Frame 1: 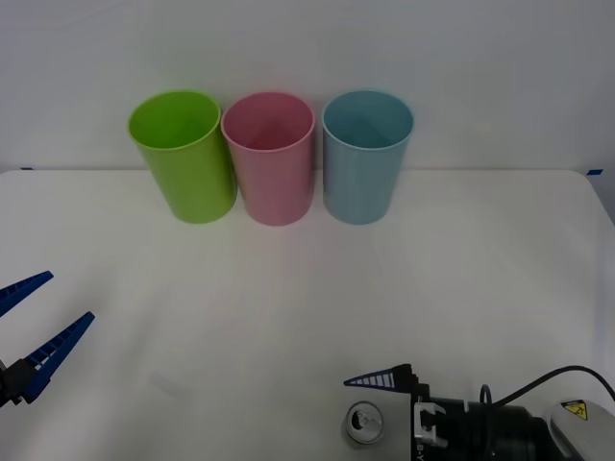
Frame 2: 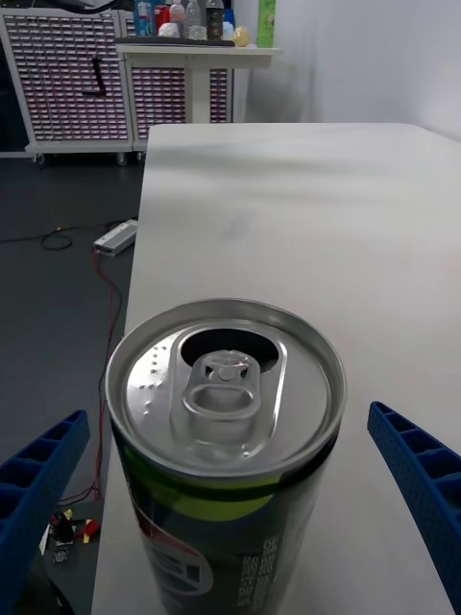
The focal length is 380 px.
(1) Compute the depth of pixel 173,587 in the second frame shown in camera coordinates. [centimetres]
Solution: 10.3
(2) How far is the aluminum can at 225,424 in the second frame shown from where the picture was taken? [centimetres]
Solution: 7.1
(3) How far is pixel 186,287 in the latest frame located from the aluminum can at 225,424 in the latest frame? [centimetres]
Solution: 23.0
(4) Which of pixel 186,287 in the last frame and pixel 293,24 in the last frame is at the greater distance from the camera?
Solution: pixel 293,24 in the last frame
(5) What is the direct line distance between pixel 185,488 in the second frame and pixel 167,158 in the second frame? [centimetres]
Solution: 58.9
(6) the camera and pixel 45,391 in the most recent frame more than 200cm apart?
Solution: No.
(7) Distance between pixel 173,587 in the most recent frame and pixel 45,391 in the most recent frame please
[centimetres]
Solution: 128.9
